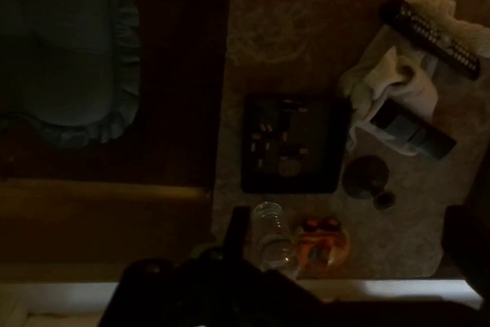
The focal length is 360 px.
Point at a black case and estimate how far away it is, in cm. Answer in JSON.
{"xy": [413, 129], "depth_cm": 62.4}
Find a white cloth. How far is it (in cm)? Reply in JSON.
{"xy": [418, 89], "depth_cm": 56.0}
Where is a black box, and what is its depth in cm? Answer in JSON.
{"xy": [289, 186], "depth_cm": 63.8}
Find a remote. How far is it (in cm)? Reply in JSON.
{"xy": [428, 38], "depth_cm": 54.8}
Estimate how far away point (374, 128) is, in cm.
63.2
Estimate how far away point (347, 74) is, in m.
0.586
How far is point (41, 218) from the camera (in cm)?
99.7
